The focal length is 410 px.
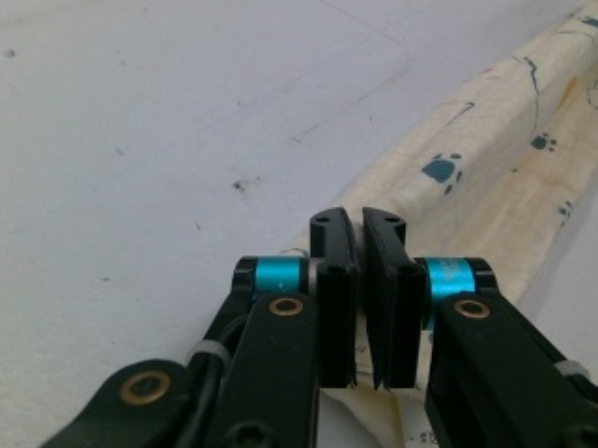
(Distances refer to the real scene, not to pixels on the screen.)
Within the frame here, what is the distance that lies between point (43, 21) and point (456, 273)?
0.923 ft

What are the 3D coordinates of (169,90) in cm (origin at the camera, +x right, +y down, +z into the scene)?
(-6.9, -7.1, 21.9)

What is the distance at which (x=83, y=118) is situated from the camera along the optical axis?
0.199m

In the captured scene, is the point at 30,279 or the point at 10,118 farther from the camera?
the point at 10,118

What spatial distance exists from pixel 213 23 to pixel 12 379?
0.751 ft

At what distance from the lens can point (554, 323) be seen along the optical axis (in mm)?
155

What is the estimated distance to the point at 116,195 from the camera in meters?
0.173

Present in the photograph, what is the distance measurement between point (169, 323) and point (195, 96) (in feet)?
0.422

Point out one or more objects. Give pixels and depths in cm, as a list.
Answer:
- cloth (488, 150): 16.2 cm

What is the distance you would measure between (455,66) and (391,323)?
239 millimetres

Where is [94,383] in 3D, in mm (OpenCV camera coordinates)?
(-64, 50, 128)

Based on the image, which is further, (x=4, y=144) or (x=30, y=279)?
(x=4, y=144)

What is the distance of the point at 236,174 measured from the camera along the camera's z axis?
18.7 cm

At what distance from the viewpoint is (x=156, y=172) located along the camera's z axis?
0.183m

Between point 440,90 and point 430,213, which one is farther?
point 440,90

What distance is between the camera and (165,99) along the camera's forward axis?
21.4 centimetres

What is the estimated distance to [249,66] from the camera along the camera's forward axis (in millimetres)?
240

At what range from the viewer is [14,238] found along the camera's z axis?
156 mm
